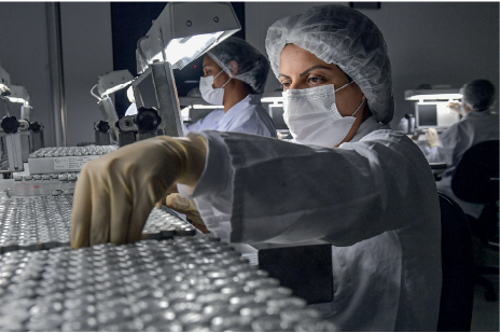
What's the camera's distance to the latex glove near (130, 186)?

62 centimetres

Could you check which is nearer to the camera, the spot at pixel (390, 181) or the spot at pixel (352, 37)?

the spot at pixel (390, 181)

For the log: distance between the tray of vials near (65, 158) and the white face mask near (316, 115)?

59 centimetres

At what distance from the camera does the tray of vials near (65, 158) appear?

133 centimetres

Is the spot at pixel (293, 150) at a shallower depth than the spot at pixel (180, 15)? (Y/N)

Y

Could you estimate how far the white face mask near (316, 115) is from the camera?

107 centimetres

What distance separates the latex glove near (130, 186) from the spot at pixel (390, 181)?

34 centimetres

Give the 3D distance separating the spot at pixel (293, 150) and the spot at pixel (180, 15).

40 centimetres

